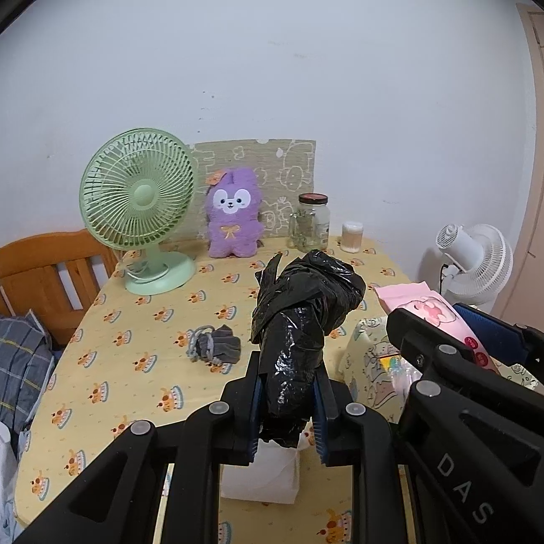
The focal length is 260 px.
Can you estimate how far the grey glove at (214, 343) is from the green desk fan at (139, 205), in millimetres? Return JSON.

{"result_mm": 250}

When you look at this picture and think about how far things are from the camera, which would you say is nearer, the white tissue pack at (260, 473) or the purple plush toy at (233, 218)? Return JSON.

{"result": "white tissue pack"}

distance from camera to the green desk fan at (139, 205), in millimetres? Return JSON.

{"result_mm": 349}

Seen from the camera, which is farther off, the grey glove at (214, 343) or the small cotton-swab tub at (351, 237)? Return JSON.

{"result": "small cotton-swab tub"}

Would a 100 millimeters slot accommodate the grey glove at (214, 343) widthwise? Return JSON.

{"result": true}

